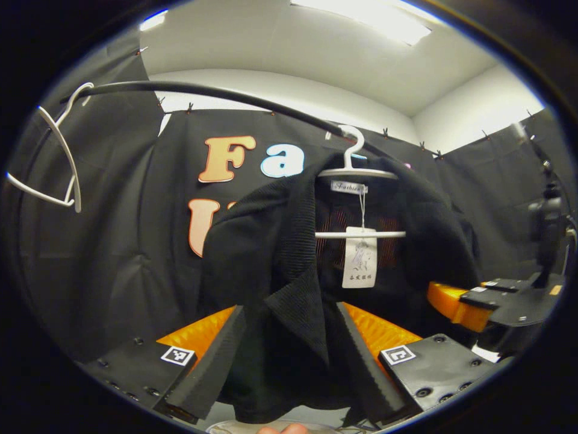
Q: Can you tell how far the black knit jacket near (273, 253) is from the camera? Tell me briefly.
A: That's 0.232 meters.
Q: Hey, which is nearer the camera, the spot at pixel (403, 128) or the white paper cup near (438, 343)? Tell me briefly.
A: I don't see any white paper cup in this image.
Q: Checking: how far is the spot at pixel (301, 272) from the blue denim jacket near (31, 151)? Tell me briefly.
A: I'd need a view that shows the blue denim jacket, and this one doesn't.
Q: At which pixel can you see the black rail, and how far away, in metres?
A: (208, 92), 0.181 meters
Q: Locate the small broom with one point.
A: The camera can't see the small broom from here.
